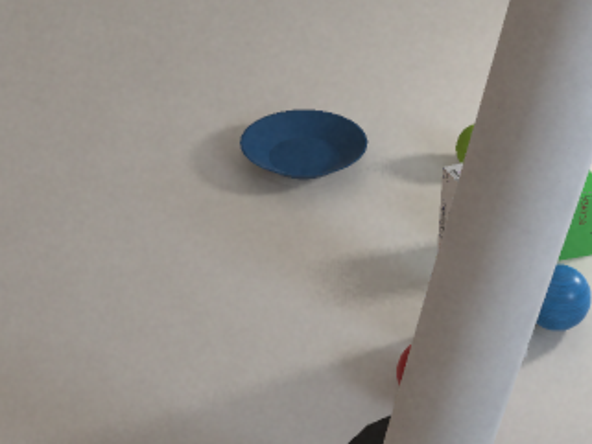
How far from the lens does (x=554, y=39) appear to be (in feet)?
2.27

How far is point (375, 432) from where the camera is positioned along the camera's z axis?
3.134 ft

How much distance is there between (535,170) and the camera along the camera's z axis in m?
0.74

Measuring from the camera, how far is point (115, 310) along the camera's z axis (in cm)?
129.8

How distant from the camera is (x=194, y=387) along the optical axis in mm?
1202

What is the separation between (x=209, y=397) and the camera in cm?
119.1
